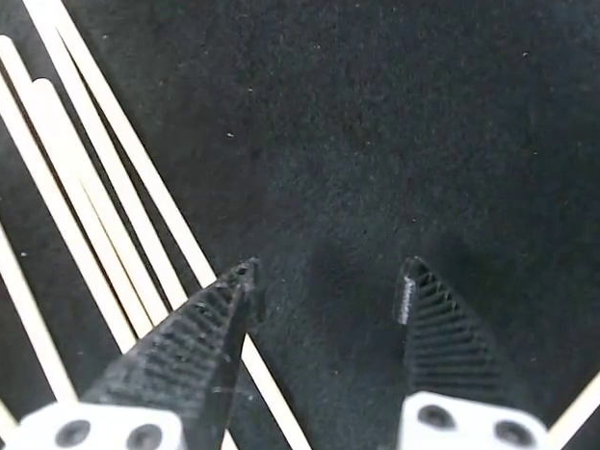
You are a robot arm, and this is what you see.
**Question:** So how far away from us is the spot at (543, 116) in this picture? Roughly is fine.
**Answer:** 15 cm

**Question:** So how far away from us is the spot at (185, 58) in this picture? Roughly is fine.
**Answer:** 15 cm

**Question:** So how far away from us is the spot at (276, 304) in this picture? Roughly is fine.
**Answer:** 15 cm

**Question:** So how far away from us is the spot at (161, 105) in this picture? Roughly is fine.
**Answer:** 15 cm

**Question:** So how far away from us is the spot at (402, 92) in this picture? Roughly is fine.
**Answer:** 15 cm

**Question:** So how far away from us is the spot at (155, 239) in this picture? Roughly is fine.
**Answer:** 15 cm

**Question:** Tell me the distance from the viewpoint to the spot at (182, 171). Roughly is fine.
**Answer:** 15 cm

